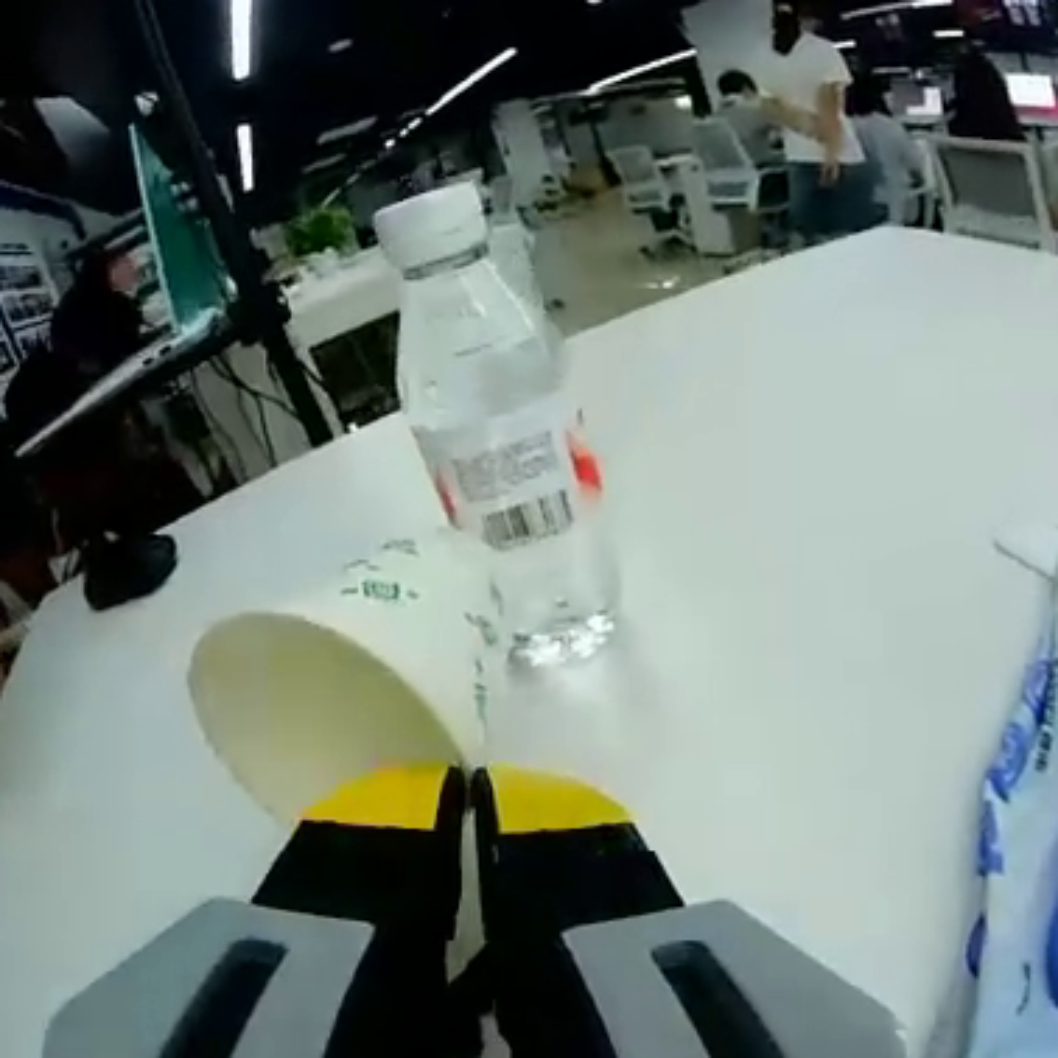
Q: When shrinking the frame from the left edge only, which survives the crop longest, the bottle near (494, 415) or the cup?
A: the bottle
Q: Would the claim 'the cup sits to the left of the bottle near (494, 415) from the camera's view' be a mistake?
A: no
